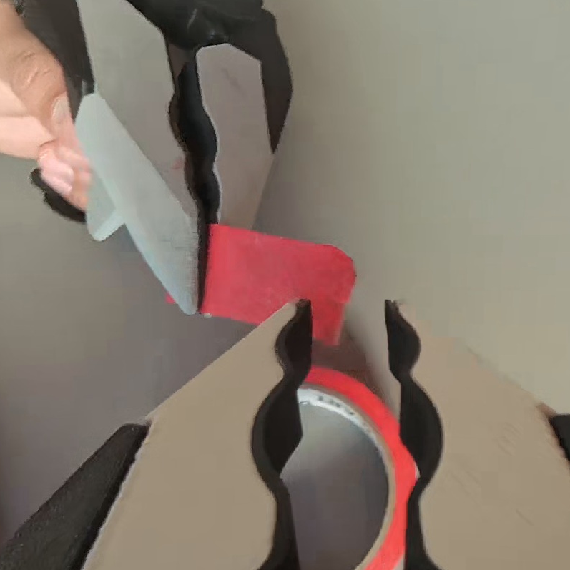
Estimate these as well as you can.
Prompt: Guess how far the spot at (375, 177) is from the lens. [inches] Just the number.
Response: 11.3

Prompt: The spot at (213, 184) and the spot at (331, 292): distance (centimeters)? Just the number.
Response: 5.1

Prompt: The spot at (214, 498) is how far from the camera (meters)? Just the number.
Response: 0.079

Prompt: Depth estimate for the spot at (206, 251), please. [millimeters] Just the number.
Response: 169

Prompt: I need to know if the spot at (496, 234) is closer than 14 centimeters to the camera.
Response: no

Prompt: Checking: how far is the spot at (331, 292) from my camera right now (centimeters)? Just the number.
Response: 16.2

